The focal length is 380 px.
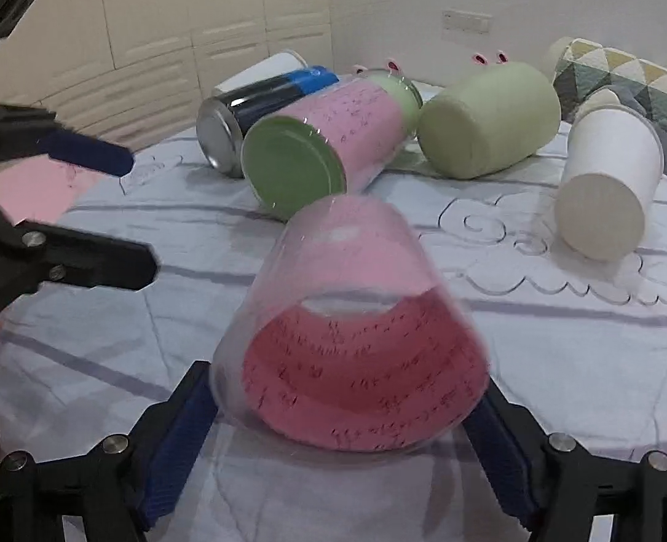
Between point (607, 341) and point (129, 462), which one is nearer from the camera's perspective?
point (129, 462)

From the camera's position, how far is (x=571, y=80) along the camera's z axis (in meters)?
0.751

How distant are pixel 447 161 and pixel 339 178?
0.321 feet

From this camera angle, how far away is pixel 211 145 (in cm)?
25.7

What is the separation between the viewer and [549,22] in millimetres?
864

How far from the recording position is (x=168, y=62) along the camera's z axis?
149.3 cm

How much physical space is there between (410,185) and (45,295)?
236 millimetres

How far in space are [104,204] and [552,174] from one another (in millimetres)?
340

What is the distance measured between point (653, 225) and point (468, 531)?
0.228 metres

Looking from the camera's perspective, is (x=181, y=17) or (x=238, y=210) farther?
(x=181, y=17)

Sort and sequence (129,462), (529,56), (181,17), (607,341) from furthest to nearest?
(181,17) > (529,56) > (607,341) > (129,462)

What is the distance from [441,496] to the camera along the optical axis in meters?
0.092

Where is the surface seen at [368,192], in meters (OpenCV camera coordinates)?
(0.022, -0.049, 0.232)

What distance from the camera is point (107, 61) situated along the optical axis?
4.301 feet

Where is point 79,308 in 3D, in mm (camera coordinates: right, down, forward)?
(-132, 19, 165)

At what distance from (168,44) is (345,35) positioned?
0.930 metres

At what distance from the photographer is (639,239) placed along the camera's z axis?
5.62 inches

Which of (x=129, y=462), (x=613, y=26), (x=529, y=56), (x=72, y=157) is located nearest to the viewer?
(x=129, y=462)

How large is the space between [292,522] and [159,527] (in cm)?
4.1

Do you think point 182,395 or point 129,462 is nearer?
point 129,462

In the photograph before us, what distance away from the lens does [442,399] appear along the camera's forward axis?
3.78 inches

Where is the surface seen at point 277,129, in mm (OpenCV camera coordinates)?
(-28, -71, 179)

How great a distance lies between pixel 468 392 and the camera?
92 mm
